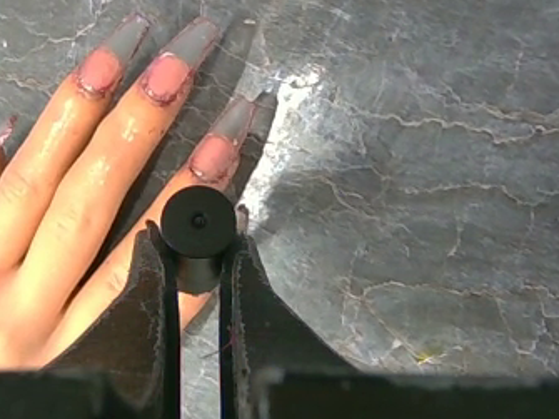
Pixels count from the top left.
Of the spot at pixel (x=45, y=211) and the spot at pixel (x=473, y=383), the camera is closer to the spot at pixel (x=473, y=383).
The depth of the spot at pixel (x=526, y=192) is 15.2 cm.
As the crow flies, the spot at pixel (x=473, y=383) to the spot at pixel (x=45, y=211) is 15.9 cm.
